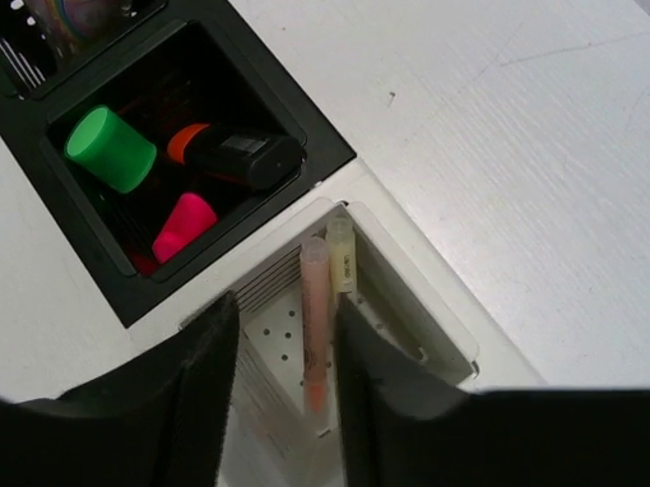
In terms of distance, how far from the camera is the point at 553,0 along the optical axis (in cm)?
34.0

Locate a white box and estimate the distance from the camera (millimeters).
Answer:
[433, 306], 173 millimeters

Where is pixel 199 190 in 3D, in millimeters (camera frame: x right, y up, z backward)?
(-59, 25, -231)

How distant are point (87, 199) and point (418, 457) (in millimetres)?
175

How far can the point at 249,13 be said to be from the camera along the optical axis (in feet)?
1.140

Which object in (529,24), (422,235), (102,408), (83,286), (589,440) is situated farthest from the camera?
(529,24)

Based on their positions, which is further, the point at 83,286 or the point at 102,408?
the point at 83,286

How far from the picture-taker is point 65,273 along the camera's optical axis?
0.315 metres

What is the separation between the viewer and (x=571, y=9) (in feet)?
1.108

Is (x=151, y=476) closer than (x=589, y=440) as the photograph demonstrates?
No

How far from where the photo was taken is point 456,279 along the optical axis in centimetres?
17.5

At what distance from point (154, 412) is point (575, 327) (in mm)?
287

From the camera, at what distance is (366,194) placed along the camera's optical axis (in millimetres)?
183

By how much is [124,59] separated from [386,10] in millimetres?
208

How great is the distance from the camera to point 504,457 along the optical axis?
0.114ft

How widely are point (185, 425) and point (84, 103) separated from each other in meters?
0.160

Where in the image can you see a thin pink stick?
(315, 319)

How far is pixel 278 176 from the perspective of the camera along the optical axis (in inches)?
7.12

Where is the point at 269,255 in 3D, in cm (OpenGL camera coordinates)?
(-2.0, -0.4, -18.1)

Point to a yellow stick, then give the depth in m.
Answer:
[340, 255], 0.193 m
